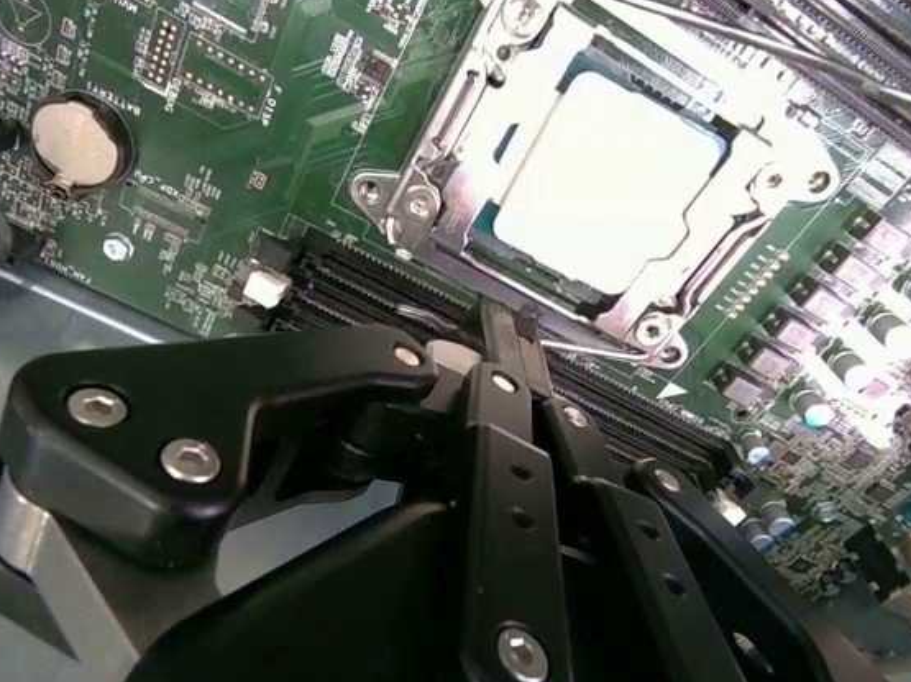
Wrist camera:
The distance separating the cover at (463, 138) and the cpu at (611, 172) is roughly 3.5 cm.
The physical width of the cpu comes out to 4.3 cm.
